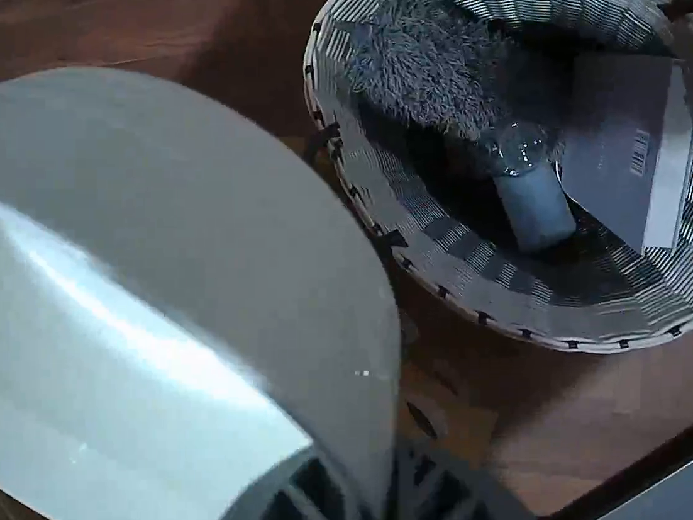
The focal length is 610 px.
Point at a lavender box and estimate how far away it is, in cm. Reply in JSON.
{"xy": [621, 141], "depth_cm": 55.3}
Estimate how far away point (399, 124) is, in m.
0.692
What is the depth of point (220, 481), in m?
0.167
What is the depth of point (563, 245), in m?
0.756
